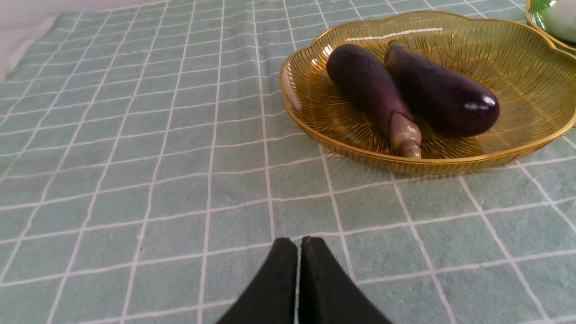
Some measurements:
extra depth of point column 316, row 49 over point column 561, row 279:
184 mm.
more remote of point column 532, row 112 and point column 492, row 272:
Point column 532, row 112.
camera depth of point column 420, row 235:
266 mm.
